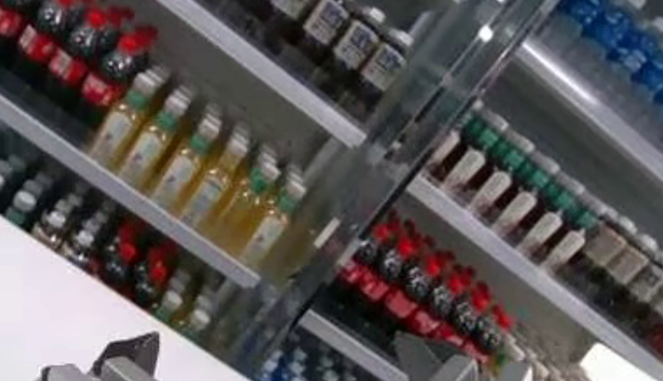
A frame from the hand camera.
Could you check which is nearer to the camera, the point at (606, 163) or the point at (361, 144)? Reply in plain English.
The point at (361, 144), it seems.

which is nearer, the point at (641, 194) or the point at (516, 357)
Reply in plain English.
Going with the point at (516, 357).

How much distance separates the camera from the point at (508, 130)? Reply in plain English.
The camera is 125 centimetres from the point at (508, 130).

distance camera the point at (322, 48)
Reply in plain English.
About 113 centimetres.

